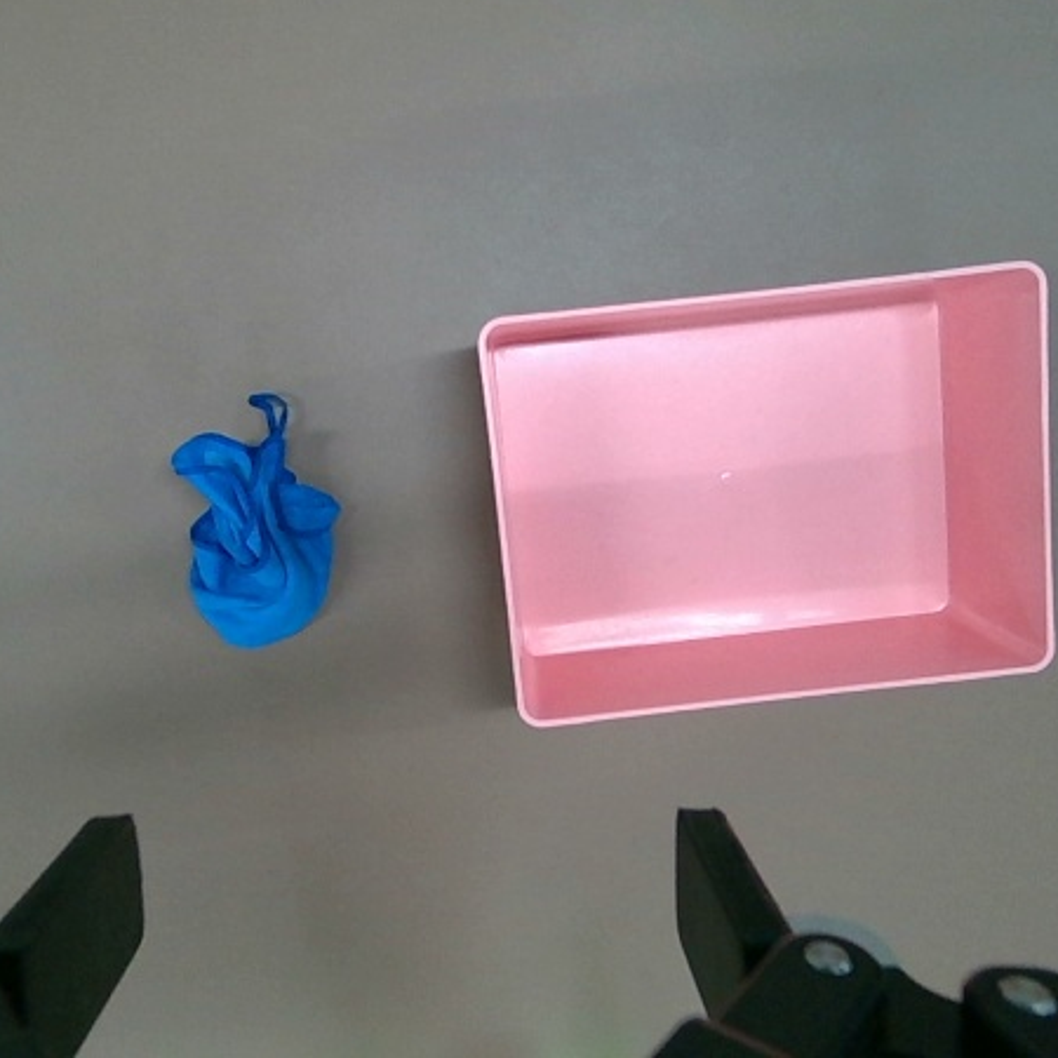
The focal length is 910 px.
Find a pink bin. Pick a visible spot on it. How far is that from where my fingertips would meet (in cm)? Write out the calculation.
Where the fingertips would meet: at (409, 828), depth: about 16.4 cm
Pink bin: at (769, 494), depth: about 61.4 cm
Ahead = object depth - fingertip depth = 61.4 - 16.4 = 45.0 cm
Right of the fingertips: about 21.4 cm
Down from the fingertips: about -6.1 cm
Distance = sqrt(ahead^2 + right^2 + down^2) = sqrt(45.0^2 + 21.4^2 + (-6.1)^2) = 50.2 cm
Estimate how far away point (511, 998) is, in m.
0.673
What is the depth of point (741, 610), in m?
0.627
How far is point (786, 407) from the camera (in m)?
0.605
